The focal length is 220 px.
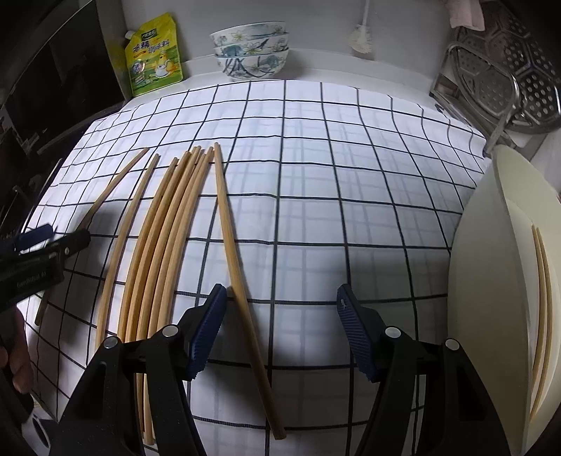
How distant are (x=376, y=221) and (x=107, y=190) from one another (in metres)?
0.26

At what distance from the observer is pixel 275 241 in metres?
0.14

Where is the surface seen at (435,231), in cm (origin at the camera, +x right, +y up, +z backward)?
(12.9, 0.7, -14.8)

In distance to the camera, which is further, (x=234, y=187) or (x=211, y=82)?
(x=211, y=82)

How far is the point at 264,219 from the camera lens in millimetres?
151

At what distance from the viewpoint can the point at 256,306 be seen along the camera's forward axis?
0.401 ft

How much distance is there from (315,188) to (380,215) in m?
0.06

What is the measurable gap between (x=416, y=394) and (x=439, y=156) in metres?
0.25

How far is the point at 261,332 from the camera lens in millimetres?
115

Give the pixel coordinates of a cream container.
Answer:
(490,281)

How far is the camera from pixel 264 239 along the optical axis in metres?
0.14

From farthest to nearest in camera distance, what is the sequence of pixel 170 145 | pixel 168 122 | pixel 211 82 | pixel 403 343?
pixel 211 82, pixel 168 122, pixel 170 145, pixel 403 343

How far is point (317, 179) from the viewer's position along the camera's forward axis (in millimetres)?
170

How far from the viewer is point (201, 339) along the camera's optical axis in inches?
2.98

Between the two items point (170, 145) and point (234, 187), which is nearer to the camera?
point (234, 187)

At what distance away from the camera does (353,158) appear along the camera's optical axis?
0.18m

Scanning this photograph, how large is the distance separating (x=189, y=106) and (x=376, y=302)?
305 mm

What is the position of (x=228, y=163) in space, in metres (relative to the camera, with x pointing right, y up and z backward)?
(-0.047, 0.067, -0.179)
